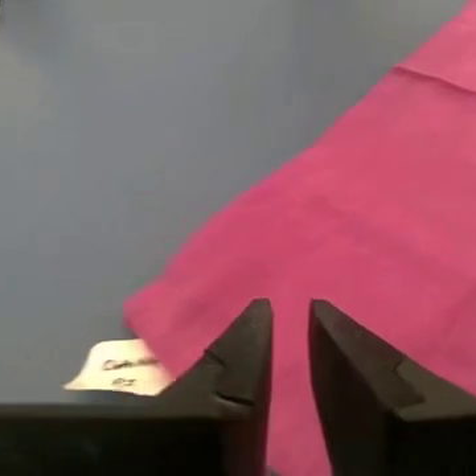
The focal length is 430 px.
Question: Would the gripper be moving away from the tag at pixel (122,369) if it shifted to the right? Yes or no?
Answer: yes

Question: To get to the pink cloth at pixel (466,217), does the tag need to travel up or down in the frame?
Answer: up

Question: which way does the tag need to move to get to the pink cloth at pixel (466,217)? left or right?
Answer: right

